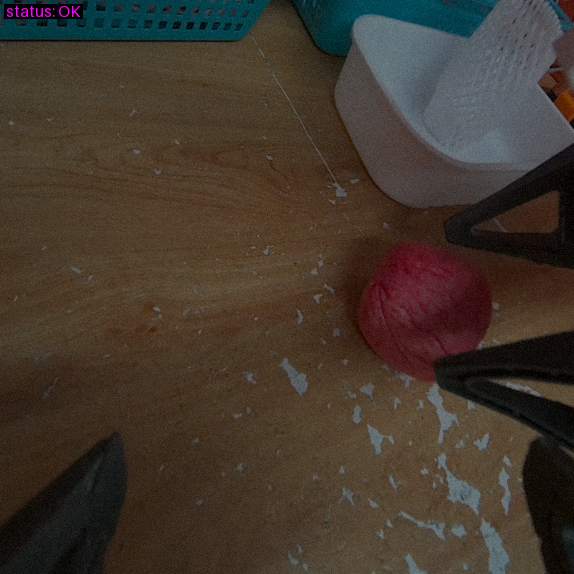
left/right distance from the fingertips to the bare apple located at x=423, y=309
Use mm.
Right 52 millimetres.
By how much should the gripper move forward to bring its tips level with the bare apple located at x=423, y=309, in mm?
About 113 millimetres.
